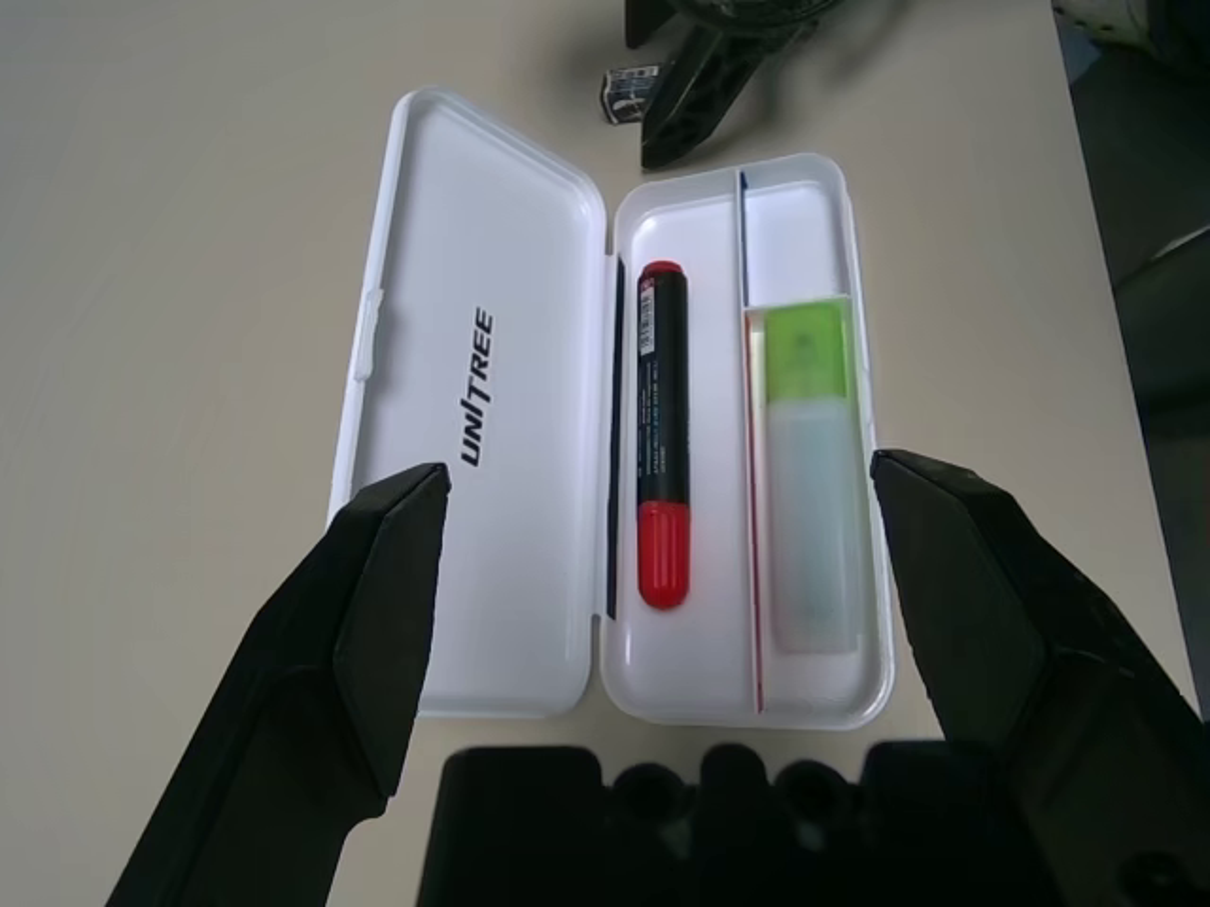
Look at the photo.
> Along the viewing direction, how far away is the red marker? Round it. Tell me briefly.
The red marker lies at roughly 27 cm from the camera.
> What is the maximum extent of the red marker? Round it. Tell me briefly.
Lengthwise, the red marker comes in at around 12 cm.
